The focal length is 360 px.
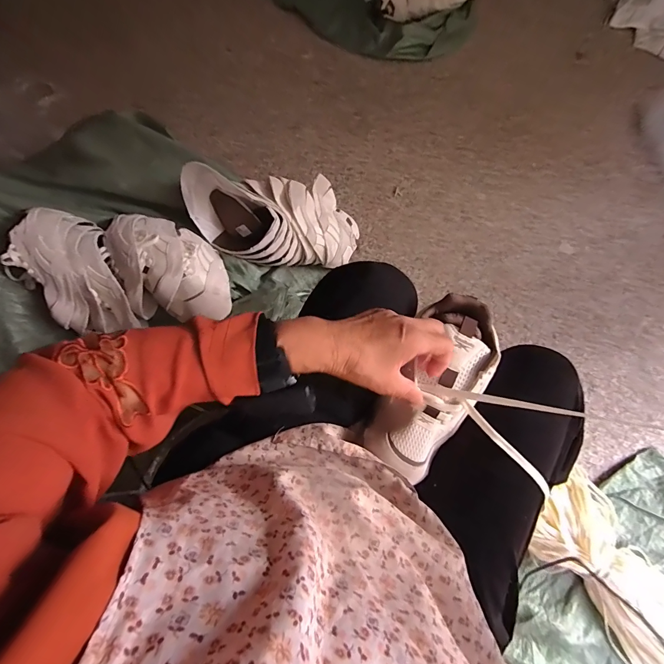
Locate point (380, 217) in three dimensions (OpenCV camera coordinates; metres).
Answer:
(0.129, -0.307, 0.963)

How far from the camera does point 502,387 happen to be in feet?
1.32

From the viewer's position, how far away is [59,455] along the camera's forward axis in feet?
0.73

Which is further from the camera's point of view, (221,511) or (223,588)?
(221,511)

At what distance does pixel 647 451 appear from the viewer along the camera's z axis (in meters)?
0.77

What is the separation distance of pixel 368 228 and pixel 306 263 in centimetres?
22.5

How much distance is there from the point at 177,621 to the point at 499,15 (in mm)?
1698

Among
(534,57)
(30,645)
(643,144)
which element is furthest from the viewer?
(534,57)

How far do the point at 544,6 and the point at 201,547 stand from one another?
1764mm

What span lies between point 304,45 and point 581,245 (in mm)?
1044

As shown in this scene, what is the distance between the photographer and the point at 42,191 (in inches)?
27.18

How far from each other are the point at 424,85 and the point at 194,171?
0.82m

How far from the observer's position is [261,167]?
101.8cm

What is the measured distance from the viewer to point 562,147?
1050 millimetres

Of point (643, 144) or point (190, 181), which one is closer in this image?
point (190, 181)

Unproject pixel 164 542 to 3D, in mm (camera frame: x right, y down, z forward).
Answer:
(-95, 119, 203)

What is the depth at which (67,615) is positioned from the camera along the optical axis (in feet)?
0.48

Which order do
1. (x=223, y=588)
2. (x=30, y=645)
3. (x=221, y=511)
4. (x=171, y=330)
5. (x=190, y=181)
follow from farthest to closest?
(x=190, y=181)
(x=171, y=330)
(x=221, y=511)
(x=223, y=588)
(x=30, y=645)

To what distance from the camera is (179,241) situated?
678 millimetres

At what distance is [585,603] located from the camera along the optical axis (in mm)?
682

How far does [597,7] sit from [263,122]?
3.888ft

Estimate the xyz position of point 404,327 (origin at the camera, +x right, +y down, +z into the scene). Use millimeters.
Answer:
(66, -4, 326)

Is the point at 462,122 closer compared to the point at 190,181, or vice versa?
the point at 190,181
